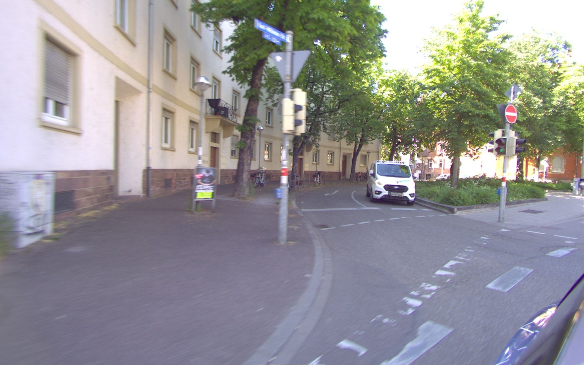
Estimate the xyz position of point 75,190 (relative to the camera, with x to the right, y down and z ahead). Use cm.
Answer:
(-458, 25, 650)

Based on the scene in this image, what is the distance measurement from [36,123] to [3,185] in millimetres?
1400

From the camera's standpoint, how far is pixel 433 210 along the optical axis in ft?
40.0

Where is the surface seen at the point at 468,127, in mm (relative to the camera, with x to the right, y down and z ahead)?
(9691, -2642, 16218)

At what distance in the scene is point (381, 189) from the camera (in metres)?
13.8

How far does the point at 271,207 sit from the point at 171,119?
253 inches

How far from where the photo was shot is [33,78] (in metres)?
5.17

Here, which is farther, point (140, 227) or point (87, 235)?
point (140, 227)

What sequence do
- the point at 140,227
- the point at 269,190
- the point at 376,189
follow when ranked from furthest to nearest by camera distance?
the point at 269,190, the point at 376,189, the point at 140,227

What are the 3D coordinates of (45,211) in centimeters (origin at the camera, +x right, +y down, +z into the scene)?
(-391, 50, 486)

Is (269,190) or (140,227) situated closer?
(140,227)

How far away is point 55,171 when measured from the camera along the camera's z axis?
579 centimetres

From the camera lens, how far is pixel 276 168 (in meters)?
28.8

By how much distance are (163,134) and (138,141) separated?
2542mm

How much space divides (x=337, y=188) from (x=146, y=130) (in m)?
16.5

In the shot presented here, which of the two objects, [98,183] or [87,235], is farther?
[98,183]

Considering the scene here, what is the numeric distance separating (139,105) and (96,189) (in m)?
3.92

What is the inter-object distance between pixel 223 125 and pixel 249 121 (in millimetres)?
8715

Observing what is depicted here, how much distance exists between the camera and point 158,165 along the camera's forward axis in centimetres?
1192

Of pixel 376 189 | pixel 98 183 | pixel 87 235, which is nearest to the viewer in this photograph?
pixel 87 235

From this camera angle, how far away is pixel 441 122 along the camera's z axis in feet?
58.2

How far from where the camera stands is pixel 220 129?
1944 centimetres

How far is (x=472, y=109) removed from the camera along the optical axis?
15.3 metres
